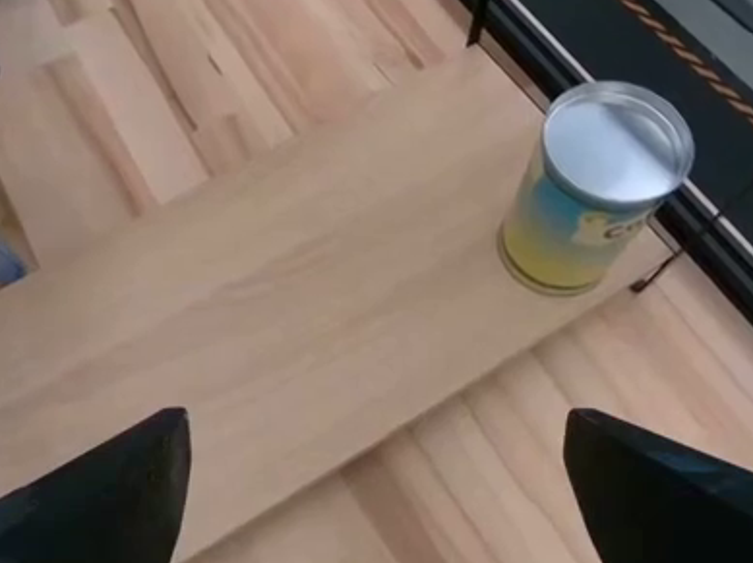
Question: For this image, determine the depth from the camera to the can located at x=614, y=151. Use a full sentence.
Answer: In this image, the depth of the can located at x=614, y=151 is roughly 0.288 m.

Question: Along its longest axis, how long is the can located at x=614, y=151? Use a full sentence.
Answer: The maximum extent of the can located at x=614, y=151 is roughly 0.115 m.

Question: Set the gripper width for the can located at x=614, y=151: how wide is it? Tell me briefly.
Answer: Measured across, the can located at x=614, y=151 comes to 0.059 m.

